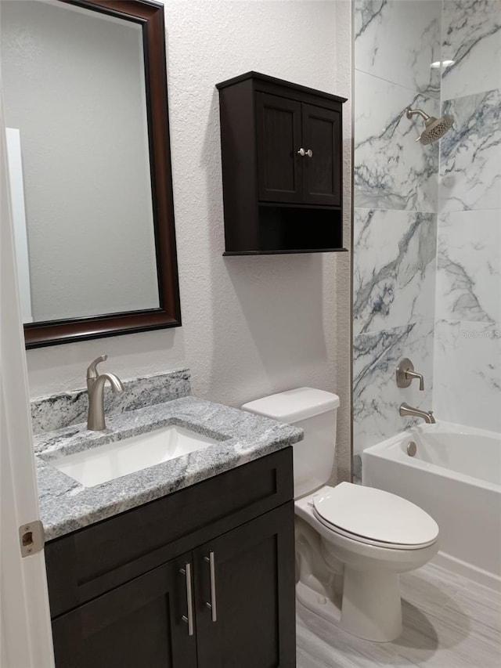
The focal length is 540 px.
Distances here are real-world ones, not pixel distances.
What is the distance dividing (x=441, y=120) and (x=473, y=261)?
0.73 metres

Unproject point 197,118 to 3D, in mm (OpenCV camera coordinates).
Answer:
(-182, -743, 1856)

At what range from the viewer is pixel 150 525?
4.04ft

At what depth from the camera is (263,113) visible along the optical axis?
183 cm

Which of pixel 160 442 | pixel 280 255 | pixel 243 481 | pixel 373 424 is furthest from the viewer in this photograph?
pixel 373 424

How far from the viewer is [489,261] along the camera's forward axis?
274 cm

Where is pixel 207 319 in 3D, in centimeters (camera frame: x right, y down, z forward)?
(-16, -5, 198)

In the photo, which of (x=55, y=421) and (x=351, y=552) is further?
(x=351, y=552)

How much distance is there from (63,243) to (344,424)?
1544 millimetres

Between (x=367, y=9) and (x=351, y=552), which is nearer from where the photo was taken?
(x=351, y=552)

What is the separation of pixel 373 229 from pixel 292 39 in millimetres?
873

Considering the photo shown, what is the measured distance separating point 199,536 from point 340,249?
1.28 meters

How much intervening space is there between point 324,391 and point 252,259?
701mm

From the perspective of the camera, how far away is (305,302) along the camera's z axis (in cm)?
235

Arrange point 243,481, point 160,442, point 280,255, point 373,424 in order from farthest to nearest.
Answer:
point 373,424 > point 280,255 > point 160,442 > point 243,481

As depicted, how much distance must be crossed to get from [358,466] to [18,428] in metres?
2.10

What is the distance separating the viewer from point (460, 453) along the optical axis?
2.86 meters

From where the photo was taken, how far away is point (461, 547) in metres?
2.35

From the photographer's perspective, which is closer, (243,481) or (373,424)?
(243,481)

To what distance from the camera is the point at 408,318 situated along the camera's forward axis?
110 inches

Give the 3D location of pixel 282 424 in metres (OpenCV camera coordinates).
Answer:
(0.09, 0.27, 1.59)

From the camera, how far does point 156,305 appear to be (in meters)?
1.81

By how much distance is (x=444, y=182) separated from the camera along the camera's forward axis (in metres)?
2.87
